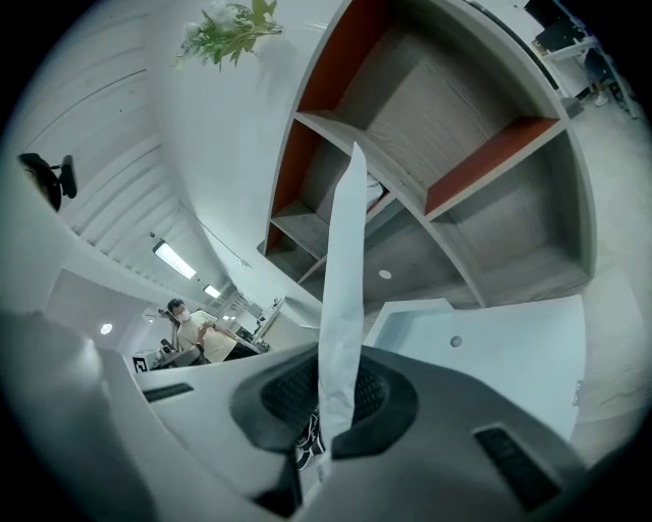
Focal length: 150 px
Who is nearer to the camera, the spot at column 296, row 258 or the spot at column 435, row 177? -> spot at column 435, row 177
The spot at column 289, row 153 and the spot at column 186, row 293: which of them is farther from the lens? -> spot at column 186, row 293
In this picture, how far from the camera is the spot at column 430, row 208? In centimetres, please. Leave out the unit. -> 21.6
distance from camera to the spot at column 214, row 226? In centimetres, please. Leave out the unit. -> 128.4
What is the true 3D distance from the spot at column 435, row 177 to the spot at column 456, row 263? In centimetres, please. Leave out the unit. -> 18.1
How far from the camera would you say the spot at column 456, row 263 is? In centimetres, please. Leave out the unit. -> 23.6
